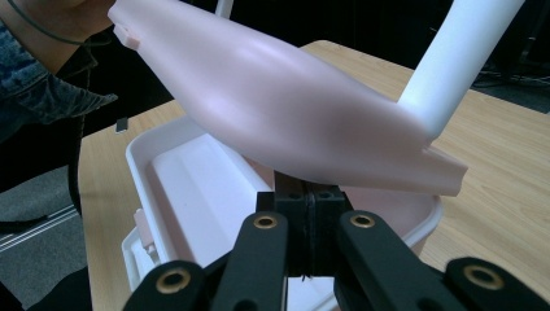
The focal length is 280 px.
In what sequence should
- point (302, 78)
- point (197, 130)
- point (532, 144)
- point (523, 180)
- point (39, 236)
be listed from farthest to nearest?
point (39, 236), point (532, 144), point (523, 180), point (197, 130), point (302, 78)

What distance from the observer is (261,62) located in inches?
2.69

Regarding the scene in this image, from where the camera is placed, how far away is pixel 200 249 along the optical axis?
192mm

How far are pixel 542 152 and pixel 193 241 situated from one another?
42.1cm

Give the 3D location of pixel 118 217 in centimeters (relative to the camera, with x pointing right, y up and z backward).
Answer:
(-20.3, -8.1, -36.6)

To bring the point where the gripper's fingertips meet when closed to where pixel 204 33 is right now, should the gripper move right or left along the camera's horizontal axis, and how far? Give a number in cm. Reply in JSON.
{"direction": "left", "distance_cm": 2.9}

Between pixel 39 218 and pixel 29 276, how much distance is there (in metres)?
0.296

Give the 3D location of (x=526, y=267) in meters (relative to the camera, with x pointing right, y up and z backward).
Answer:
(0.226, -0.101, -0.252)

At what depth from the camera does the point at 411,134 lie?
89 millimetres

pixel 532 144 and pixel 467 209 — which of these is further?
pixel 532 144

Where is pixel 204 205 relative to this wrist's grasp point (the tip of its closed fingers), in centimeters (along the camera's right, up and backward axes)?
(-6.4, -3.3, -10.9)

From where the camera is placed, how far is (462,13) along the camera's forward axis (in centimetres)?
8.3

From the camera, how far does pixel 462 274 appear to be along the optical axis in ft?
0.176

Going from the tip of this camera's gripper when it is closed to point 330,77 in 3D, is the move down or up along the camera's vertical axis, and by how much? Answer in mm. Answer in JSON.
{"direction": "up", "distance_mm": 26}

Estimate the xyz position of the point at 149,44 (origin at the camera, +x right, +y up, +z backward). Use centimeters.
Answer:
(-4.2, 3.7, -9.5)

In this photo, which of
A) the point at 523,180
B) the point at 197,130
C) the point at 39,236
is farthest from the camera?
the point at 39,236

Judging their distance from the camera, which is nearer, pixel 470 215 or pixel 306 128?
pixel 306 128

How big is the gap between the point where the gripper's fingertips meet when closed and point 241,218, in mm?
108

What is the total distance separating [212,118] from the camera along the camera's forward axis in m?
0.076

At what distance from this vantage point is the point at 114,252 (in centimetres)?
32.7

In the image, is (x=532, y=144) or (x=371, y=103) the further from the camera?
(x=532, y=144)

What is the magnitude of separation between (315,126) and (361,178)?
2.7 centimetres

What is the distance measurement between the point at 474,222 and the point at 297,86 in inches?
12.31

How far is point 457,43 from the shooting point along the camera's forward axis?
8.5 centimetres

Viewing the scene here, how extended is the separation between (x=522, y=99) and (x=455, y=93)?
1.845 m

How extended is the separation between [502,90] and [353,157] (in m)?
1.921

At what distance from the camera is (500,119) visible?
401 millimetres
